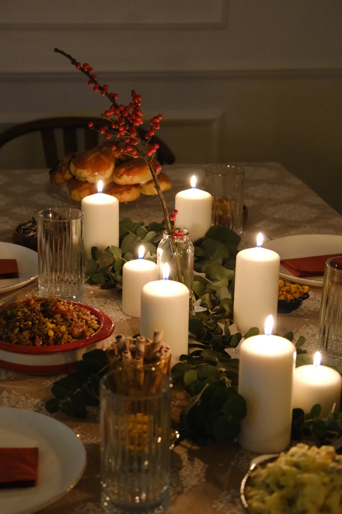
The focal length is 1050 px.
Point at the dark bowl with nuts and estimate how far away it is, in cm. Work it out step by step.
Pixel: (26, 234)
Endpoints: (23, 246), (32, 217)
Span in the image = √((32 − 23)² + (246 − 217)²) = 30 px
Actual span ≈ 5.5 cm
Depth = focal length × actual span ÷ span in the image = 1050 × 5.5 ÷ 30 = 192.5 cm
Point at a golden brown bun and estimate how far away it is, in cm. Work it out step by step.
Pixel: (132, 172)
Endpoints: (112, 176), (149, 169)
Span in the image = √((149 − 112)² + (176 − 169)²) = 38 px
Actual span ≈ 7.4 cm
Depth = focal length × actual span ÷ span in the image = 1050 × 7.4 ÷ 38 = 204.5 cm
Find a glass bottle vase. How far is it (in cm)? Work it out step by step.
Pixel: (176, 257)
Endpoints: (172, 233), (189, 294)
Span in the image = √((189 − 172)² + (294 − 233)²) = 63 px
Actual span ≈ 9.8 cm
Depth = focal length × actual span ÷ span in the image = 1050 × 9.8 ÷ 63 = 163.3 cm
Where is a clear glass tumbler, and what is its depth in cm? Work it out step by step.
Pixel: (61, 253)
Endpoints: (59, 207), (63, 299)
Span in the image = √((63 − 59)² + (299 − 207)²) = 92 px
Actual span ≈ 14.8 cm
Depth = focal length × actual span ÷ span in the image = 1050 × 14.8 ÷ 92 = 168.9 cm
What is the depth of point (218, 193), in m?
2.052
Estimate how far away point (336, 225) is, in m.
2.092
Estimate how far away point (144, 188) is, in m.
2.119
